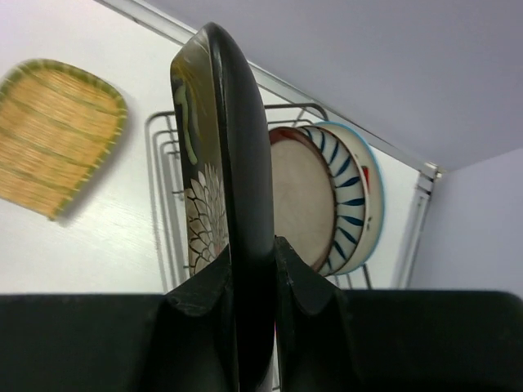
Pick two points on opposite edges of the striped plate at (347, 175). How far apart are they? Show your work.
Physical size ≈ 16.5 cm
Opposite edges: (329, 132), (349, 267)
Apparent size = √((349 - 329)² + (267 - 132)²) = 136 px
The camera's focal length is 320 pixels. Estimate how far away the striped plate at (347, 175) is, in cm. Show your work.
Depth = focal length · physical size / apparent size = 320 · 16.5 / 136 = 38.8 cm
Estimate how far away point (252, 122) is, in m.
0.113
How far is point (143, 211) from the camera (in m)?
0.472
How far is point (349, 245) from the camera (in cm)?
37.6
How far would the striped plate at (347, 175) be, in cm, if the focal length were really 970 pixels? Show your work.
Depth = focal length · physical size / apparent size = 970 · 16.5 / 136 = 117.7 cm
